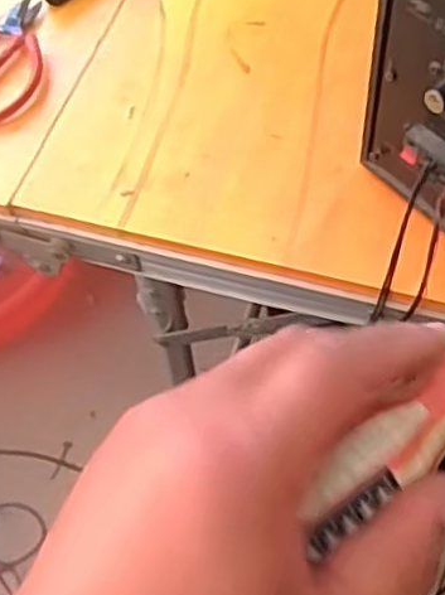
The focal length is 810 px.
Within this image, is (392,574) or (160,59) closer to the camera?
(392,574)

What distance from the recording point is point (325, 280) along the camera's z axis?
1.353ft

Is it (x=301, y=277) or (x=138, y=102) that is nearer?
(x=301, y=277)

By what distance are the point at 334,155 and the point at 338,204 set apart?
0.032 m

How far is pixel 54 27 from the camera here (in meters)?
0.504

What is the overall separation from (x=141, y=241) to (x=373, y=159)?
0.129 m

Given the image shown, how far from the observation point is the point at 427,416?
0.222 metres

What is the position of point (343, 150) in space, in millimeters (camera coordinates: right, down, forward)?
(66, -80, 438)

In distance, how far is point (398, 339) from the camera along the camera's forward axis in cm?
21.7

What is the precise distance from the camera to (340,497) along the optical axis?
0.699 feet

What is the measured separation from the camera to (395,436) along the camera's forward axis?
0.716ft

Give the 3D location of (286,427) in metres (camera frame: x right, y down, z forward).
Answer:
(0.015, 0.031, 0.191)

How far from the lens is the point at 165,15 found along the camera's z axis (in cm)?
50.2

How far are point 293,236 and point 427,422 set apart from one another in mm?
212

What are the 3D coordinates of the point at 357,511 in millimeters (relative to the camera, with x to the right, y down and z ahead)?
(36, 56, 215)

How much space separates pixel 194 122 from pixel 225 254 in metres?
0.084

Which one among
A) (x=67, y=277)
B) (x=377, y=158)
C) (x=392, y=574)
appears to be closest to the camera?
(x=392, y=574)

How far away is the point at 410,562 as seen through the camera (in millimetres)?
200

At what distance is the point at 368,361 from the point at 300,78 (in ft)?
0.974

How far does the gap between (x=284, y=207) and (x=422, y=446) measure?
22.8 cm

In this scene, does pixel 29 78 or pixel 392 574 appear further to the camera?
pixel 29 78

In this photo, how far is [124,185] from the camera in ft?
1.443

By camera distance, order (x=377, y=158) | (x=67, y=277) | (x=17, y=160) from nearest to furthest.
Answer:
(x=377, y=158), (x=17, y=160), (x=67, y=277)
